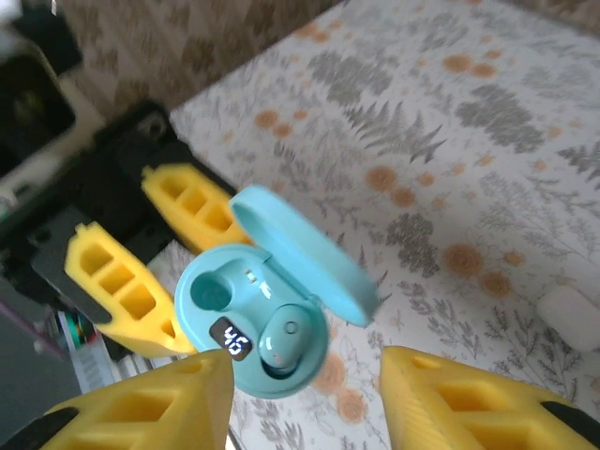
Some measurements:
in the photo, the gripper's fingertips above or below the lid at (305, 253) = below
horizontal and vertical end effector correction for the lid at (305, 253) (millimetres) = left: 0, up: 22
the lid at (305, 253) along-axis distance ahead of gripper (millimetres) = 19
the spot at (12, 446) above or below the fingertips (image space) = below
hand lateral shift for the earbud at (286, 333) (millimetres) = left: 6
